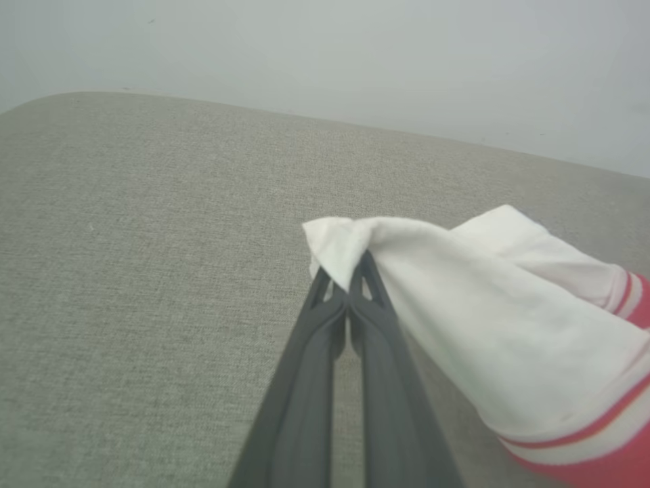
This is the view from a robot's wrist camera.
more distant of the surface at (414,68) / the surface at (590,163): the surface at (590,163)
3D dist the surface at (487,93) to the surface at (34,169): 60.6 cm
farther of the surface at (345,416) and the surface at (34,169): the surface at (34,169)
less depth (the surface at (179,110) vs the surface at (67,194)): the surface at (67,194)
